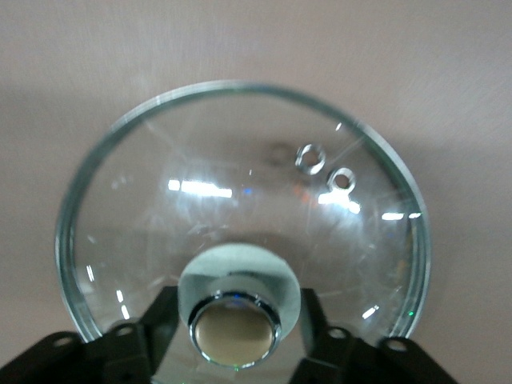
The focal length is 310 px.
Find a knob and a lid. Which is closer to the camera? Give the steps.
Knob: at (234, 324), depth ≈ 14.1 cm
Lid: at (240, 184), depth ≈ 19.4 cm
Comparison: 14.1 < 19.4
Answer: knob
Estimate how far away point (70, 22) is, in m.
0.17
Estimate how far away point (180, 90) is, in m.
0.18
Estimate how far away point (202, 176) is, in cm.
19.3
